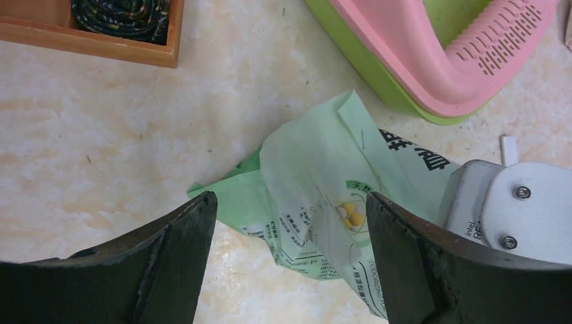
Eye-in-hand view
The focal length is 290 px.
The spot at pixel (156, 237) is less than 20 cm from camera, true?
yes
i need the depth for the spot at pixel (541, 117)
48.6 cm
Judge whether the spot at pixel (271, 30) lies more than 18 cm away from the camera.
yes
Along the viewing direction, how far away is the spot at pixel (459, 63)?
31.1 cm
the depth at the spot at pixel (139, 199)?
31.2 cm
